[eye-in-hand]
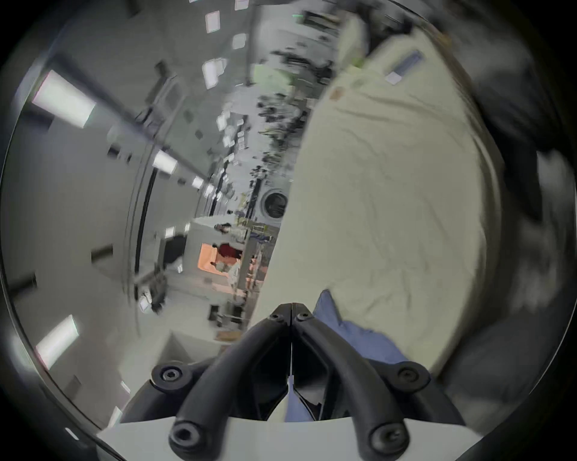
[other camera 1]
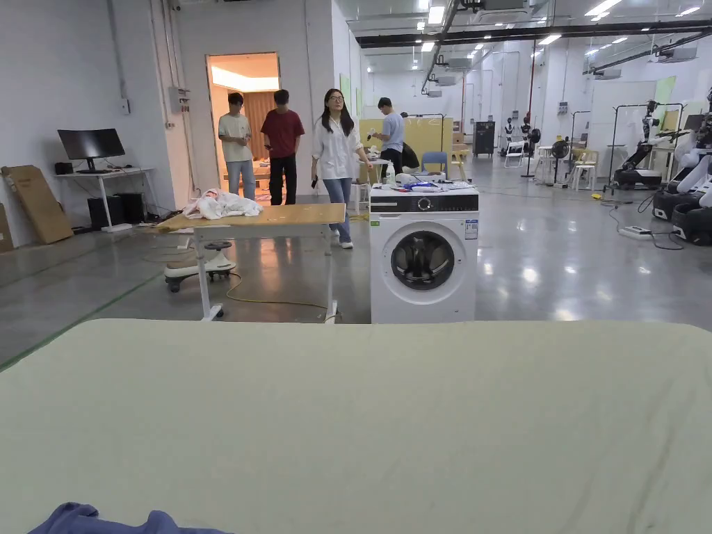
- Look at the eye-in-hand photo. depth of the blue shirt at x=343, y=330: 32.2 centimeters
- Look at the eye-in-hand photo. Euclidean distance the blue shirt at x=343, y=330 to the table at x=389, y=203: 29.3 centimeters
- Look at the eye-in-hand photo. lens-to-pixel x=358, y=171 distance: 45.4 centimeters
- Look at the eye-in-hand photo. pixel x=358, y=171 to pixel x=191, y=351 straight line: 667.0 centimeters
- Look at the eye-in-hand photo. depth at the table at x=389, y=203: 31.5 centimeters
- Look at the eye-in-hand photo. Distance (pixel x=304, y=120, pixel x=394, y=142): 510.6 centimeters
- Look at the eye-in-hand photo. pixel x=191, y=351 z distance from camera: 418.2 centimeters
